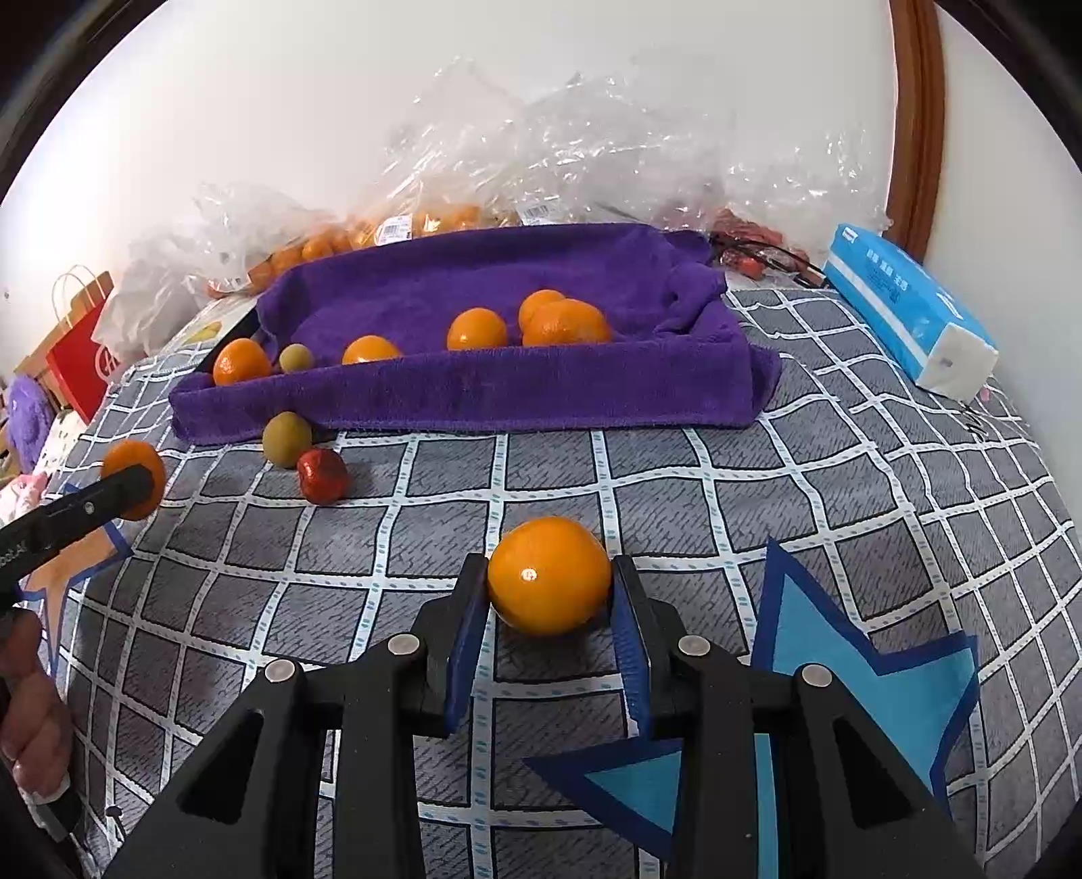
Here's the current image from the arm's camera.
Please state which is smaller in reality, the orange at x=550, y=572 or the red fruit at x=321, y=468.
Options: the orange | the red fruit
the red fruit

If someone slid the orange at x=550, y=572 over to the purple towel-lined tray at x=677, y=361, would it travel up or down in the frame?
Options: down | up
up

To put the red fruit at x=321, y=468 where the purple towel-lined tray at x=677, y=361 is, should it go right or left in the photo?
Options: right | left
right

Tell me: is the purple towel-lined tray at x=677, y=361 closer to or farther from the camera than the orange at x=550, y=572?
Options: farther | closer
farther

